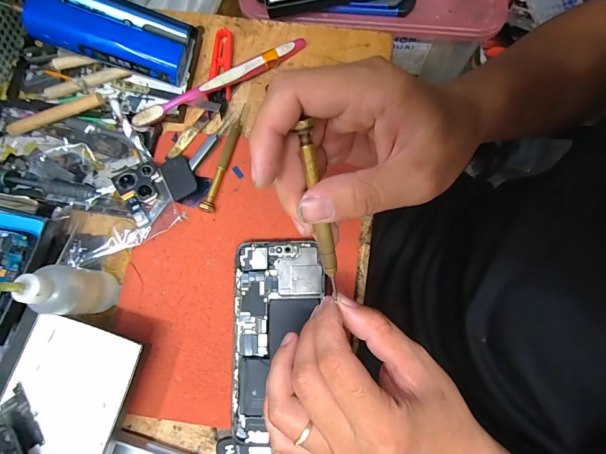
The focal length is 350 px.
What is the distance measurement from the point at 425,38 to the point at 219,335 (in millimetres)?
400

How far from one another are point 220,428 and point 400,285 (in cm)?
26.6

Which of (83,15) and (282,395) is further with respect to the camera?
(83,15)

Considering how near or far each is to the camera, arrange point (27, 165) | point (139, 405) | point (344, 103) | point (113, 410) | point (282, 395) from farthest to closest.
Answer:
point (27, 165)
point (139, 405)
point (113, 410)
point (282, 395)
point (344, 103)

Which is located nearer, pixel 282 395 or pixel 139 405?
pixel 282 395

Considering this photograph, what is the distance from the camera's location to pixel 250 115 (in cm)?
34.9

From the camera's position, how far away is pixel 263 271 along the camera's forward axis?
29.9 centimetres

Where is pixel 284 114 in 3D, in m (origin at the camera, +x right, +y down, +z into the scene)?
(-0.008, -0.049, 0.151)

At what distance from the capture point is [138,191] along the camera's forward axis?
0.310 metres

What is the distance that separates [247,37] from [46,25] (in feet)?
0.586

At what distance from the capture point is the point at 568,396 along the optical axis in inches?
10.38

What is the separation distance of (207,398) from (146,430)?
0.183 ft

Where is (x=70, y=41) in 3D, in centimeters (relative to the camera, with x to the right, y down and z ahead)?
(-20.7, -16.5, 31.0)

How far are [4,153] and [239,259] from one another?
25.8 cm

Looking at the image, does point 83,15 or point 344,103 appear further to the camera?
point 83,15

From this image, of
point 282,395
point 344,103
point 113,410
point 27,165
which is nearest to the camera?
point 344,103

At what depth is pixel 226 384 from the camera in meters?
0.287

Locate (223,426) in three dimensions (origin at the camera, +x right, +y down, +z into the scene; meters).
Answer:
(-0.064, 0.160, 0.279)

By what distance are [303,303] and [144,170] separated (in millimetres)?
187

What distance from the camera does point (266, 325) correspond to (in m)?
0.290

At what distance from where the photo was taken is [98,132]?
33.2 cm

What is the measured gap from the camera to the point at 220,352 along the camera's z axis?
29.3cm

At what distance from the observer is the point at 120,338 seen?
260 millimetres
